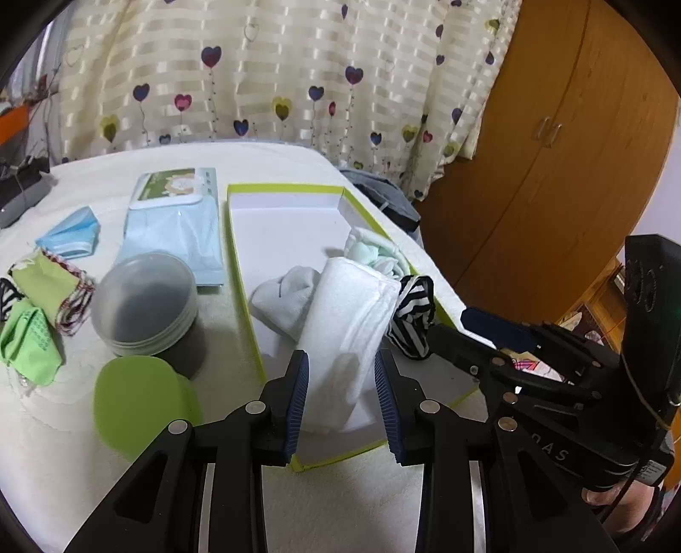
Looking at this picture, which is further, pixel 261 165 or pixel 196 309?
pixel 261 165

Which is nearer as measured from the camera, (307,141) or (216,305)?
(216,305)

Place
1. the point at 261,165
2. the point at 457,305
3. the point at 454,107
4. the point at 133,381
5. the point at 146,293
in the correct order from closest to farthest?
the point at 133,381 → the point at 146,293 → the point at 457,305 → the point at 261,165 → the point at 454,107

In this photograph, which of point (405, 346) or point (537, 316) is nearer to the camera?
point (405, 346)

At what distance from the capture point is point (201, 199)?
0.172 metres

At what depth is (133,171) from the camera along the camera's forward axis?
29.2cm

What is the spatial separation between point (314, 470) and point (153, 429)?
0.098 m

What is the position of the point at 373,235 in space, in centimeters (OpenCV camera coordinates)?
(2.9, -4.6, 22.1)

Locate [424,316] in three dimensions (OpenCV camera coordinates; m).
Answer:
(0.061, 0.020, 0.184)

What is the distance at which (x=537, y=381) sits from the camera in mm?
89

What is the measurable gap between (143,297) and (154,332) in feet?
0.081

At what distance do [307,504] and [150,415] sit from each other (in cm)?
10.1

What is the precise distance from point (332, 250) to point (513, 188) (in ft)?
2.635

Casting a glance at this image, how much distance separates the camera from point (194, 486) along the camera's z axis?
0.162 feet

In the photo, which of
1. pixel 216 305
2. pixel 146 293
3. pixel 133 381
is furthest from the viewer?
pixel 216 305

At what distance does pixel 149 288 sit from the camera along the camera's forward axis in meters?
0.120

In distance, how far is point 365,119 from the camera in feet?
2.373

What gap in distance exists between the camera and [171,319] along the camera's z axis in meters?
0.115

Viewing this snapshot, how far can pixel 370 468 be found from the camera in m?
0.140

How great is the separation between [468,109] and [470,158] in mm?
195

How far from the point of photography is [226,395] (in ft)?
0.484

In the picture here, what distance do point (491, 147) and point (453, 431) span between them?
1014 mm

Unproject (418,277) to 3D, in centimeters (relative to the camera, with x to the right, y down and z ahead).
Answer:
(5.6, -0.8, 18.0)
